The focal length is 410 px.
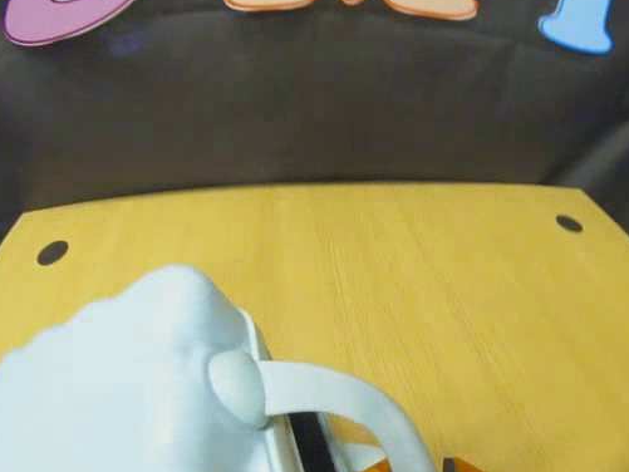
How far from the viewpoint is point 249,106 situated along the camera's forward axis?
547mm

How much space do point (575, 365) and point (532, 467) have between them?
0.513 ft

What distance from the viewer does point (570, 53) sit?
515 mm

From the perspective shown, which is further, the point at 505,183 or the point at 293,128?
the point at 505,183

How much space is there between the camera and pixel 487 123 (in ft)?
2.007

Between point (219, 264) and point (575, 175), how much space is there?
27.95 inches

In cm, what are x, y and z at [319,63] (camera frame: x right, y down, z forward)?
(-1.0, -27.2, 51.6)

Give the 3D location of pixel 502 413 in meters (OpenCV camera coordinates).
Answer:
(0.170, 0.188, 0.310)

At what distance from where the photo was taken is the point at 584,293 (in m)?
0.455

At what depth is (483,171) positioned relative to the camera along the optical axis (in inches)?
26.87

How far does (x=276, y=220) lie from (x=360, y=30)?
322 mm

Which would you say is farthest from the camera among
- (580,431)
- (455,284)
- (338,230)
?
(338,230)

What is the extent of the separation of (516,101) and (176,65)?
0.528 metres

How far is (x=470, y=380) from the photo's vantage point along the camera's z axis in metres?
0.345

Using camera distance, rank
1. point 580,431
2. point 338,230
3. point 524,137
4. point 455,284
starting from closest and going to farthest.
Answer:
point 580,431 < point 455,284 < point 338,230 < point 524,137

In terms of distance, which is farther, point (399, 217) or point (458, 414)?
point (399, 217)

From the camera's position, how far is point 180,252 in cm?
51.2

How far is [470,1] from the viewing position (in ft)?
1.509

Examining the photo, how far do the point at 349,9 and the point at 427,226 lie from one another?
0.375m

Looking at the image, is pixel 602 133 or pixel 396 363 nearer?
pixel 396 363

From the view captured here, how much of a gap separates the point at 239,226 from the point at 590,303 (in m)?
0.500

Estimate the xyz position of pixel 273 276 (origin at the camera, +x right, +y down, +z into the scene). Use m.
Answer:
(-0.050, 0.053, 0.474)

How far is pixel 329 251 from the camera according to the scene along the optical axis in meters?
0.515
